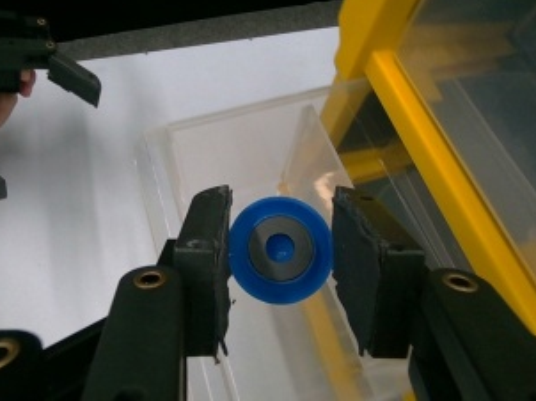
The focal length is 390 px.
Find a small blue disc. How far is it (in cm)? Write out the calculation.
Location: (281, 236)
Endpoints: (281, 197), (281, 302)
Size in pixels = 302 − 197 = 105 px
Real size ≈ 2.4 cm
Distance = focal length × real size / size in pixels = 390 × 2.4 / 105 = 8.9 cm
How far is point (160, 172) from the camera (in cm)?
15.3
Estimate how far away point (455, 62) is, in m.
0.134
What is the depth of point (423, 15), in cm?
14.5
